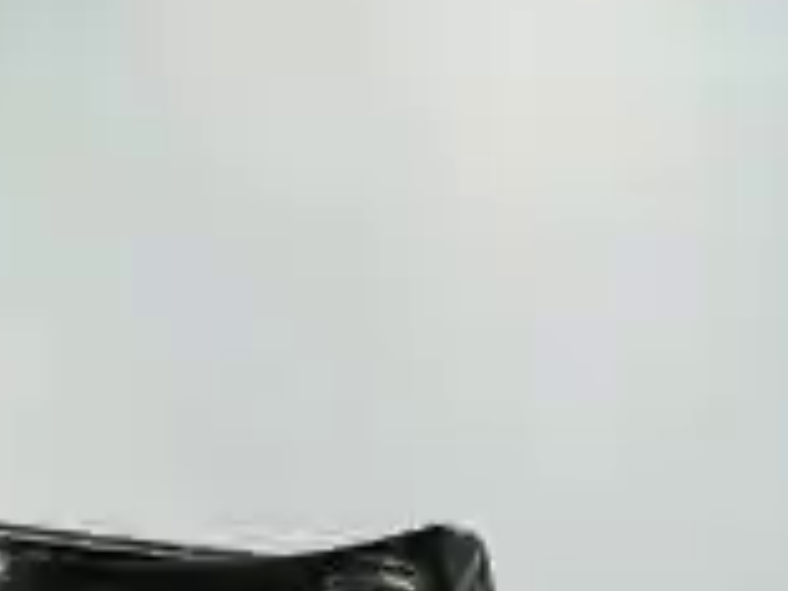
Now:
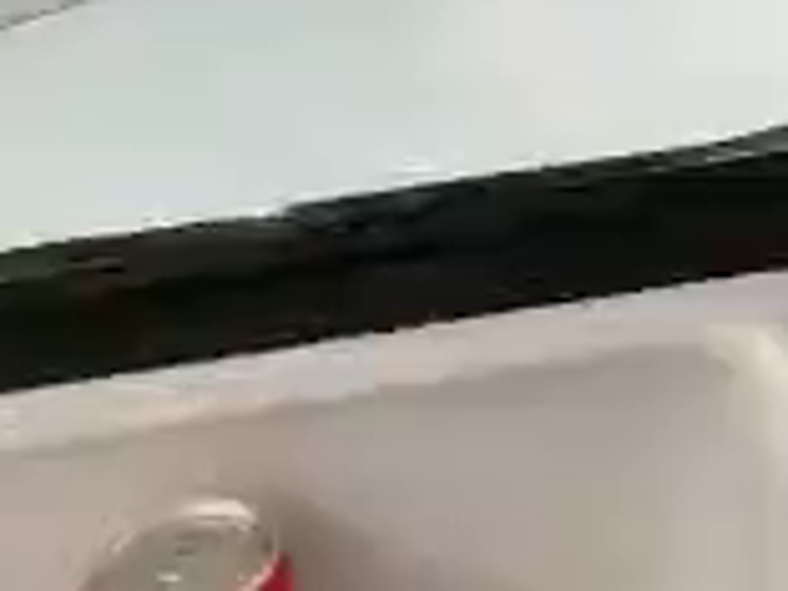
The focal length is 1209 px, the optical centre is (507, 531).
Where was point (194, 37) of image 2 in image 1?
out of view
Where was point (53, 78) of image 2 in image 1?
out of view
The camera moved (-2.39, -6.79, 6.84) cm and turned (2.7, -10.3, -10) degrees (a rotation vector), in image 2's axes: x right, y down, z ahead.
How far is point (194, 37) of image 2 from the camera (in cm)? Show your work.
Match in image 1: out of view, so can't triangulate
Depth ≈ 316.5 cm
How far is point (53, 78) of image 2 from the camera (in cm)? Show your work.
Match in image 1: out of view, so can't triangulate
Depth ≈ 303.2 cm
